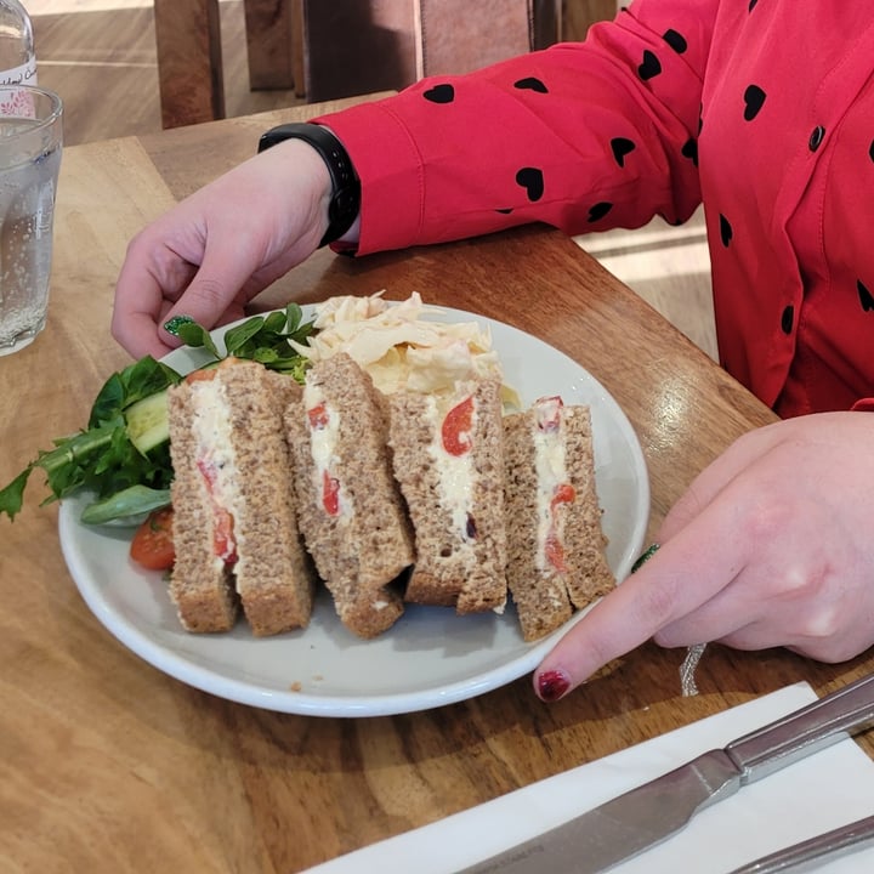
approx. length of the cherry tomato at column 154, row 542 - 3 cm
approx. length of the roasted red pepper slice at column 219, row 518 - 4 cm
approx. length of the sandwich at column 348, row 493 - 12 cm
